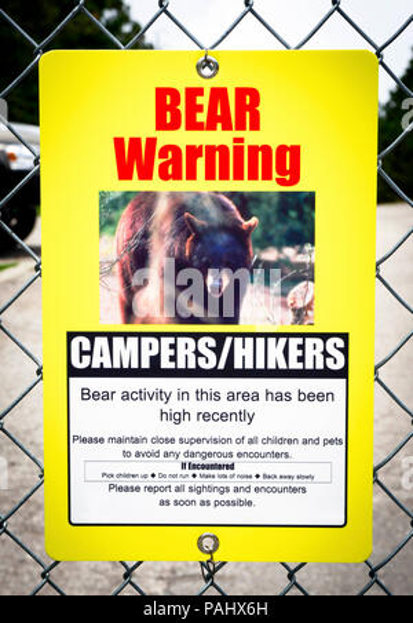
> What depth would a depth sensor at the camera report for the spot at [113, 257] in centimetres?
About 97.6 centimetres.
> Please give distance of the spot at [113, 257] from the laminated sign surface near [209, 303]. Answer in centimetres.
About 9.7 centimetres.
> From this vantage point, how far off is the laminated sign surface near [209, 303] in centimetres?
About 97.2 centimetres.
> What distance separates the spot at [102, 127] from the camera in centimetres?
About 96.1 centimetres.
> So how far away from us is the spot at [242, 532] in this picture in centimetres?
About 100.7 centimetres.
